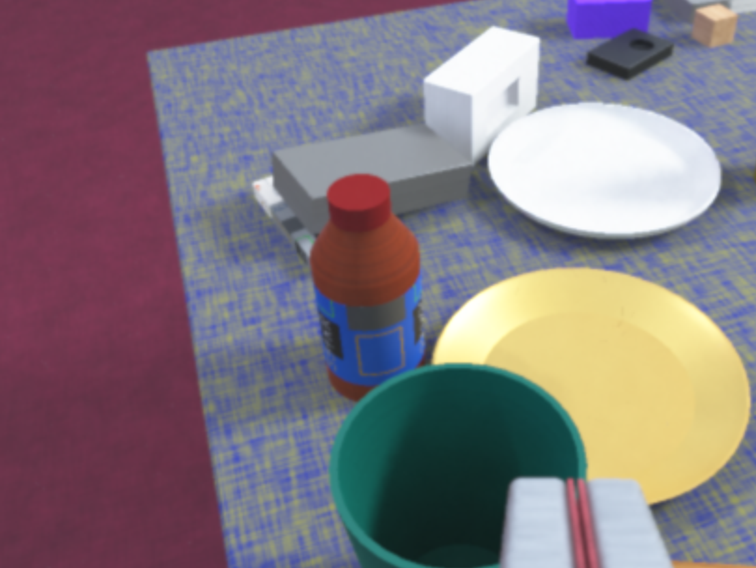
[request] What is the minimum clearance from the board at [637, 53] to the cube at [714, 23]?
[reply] about 4.0 centimetres
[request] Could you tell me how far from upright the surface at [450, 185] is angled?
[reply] about 0°
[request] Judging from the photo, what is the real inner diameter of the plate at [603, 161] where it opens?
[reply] about 16.2 centimetres
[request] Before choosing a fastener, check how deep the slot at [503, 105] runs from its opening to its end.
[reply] about 0.9 centimetres
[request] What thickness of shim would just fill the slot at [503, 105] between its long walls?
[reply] about 2.7 centimetres
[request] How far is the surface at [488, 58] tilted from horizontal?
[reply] about 0°
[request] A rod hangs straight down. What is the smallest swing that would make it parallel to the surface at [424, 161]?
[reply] about 81°
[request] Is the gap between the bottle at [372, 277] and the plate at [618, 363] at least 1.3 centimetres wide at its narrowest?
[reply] no
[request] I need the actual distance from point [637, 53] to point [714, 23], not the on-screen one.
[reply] about 8.2 centimetres
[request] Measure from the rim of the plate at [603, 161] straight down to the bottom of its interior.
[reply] about 1.4 centimetres
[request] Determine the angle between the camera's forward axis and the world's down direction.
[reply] about 48°
